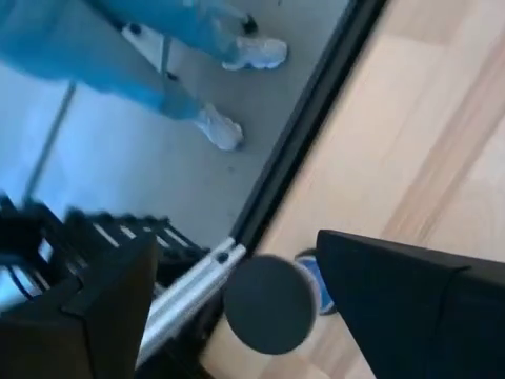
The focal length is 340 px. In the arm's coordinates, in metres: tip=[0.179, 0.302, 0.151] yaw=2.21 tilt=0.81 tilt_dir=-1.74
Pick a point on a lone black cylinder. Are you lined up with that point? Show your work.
Lone black cylinder: at (270, 303)
Going straight down, the gripper lands at: (357, 252)
Offset right in the picture ~ -0.017 m
Offset up in the picture ~ -0.025 m
Picture right, in the arm's axes = (cos(yaw), sin(yaw)) = (cos(2.21), sin(2.21)) = (-0.597, 0.803)
Picture up, in the arm's axes = (-sin(yaw), cos(yaw)) = (-0.803, -0.597)
Move = offset right * picture right + offset up * picture up = -0.017 * (-0.597, 0.803) + (-0.025) * (-0.803, -0.597) = (0.030, 0.001) m
Goal = tip + move = (0.179, 0.302) + (0.030, 0.001) = (0.209, 0.303) m
Length of the move = sqrt(0.030**2 + 0.001**2) = 0.030 m
Lined up (within 0.02 m)? 0.030 >= 0.02, so no
